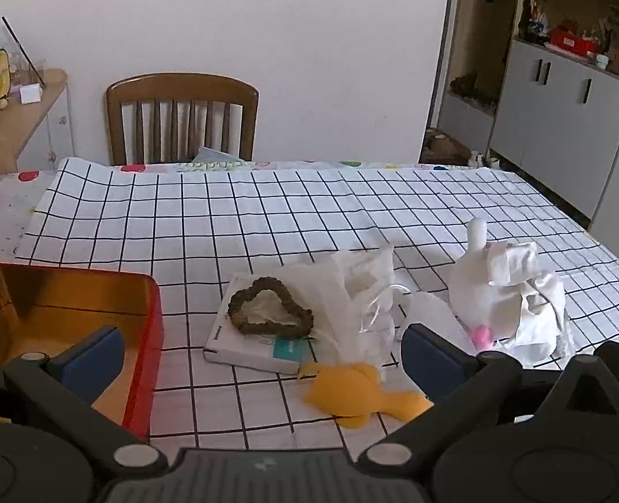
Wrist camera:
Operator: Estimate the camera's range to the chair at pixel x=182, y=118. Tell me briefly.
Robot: The chair at pixel x=182, y=118 sits about 125.7 cm away.
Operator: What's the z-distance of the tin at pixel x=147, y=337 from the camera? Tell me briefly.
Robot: 32.0 cm.
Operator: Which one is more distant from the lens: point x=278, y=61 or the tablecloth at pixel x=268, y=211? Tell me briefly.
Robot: Probably point x=278, y=61.
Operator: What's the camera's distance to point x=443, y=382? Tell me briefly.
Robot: 11.1 cm or so.
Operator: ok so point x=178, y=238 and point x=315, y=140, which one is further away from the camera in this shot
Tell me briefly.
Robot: Point x=315, y=140 is deeper.
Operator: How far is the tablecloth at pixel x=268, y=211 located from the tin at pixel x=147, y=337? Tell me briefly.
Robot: My estimate is 33.7 cm.
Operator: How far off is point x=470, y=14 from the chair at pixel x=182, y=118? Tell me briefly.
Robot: Around 278.1 cm, point to point.
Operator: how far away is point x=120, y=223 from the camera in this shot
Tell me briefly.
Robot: Roughly 55.0 cm.
